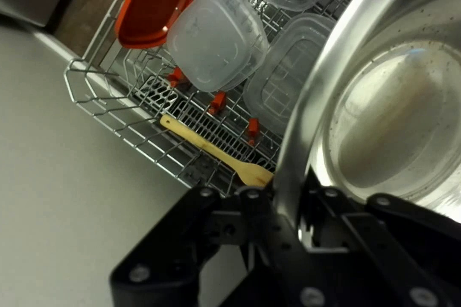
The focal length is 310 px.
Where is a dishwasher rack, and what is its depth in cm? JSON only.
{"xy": [136, 85], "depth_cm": 69.0}
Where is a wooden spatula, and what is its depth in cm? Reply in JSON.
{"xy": [253, 174], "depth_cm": 66.6}
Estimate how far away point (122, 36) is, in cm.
52.5
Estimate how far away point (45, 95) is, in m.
0.75
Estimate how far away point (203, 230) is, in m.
0.11
